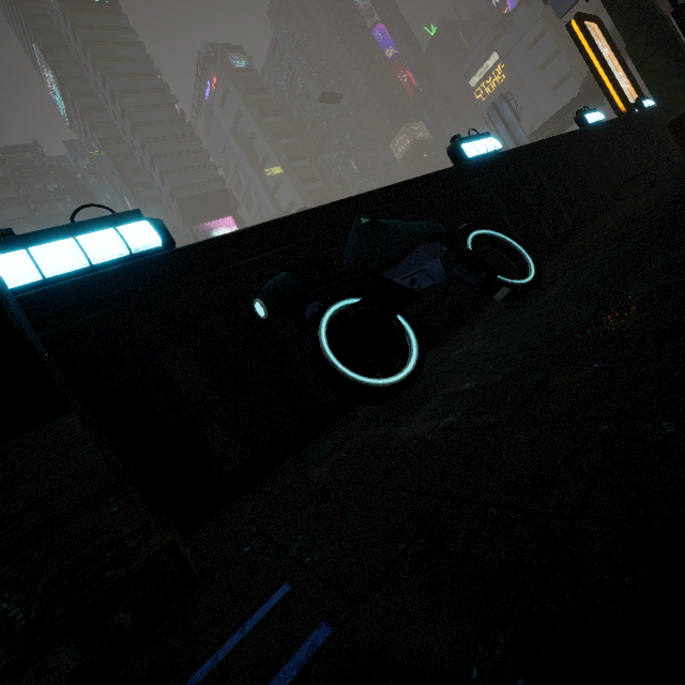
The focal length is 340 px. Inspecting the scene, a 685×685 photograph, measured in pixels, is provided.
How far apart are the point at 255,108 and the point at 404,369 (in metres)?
95.5

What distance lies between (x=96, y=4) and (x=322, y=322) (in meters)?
88.4

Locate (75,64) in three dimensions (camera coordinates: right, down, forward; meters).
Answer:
(-46.27, -48.12, 59.34)

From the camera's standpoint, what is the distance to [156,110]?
2260 inches

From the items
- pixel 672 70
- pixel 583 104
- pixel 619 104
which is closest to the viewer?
pixel 672 70

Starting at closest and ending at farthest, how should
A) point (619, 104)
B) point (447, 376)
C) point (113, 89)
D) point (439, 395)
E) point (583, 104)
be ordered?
1. point (439, 395)
2. point (447, 376)
3. point (619, 104)
4. point (583, 104)
5. point (113, 89)

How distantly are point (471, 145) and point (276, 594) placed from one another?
647cm

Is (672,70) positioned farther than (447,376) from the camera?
Yes

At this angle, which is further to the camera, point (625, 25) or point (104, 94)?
point (104, 94)

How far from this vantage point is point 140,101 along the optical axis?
56.3 meters

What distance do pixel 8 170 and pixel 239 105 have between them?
166 ft

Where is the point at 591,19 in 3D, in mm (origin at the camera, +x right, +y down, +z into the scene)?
(9349, -12123, 12867)

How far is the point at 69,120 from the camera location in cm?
6431

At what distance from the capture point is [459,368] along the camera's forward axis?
2.48 metres

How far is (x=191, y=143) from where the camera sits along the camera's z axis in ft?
192

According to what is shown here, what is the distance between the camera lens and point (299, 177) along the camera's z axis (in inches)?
3120

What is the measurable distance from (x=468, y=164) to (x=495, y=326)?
11.8ft

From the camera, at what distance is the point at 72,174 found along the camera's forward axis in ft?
182

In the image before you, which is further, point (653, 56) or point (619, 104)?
point (619, 104)

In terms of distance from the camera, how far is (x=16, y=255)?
2.36 m

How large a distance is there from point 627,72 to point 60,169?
71869 mm

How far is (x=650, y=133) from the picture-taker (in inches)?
416

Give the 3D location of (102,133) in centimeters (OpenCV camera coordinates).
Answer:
(-4062, -3538, 5791)
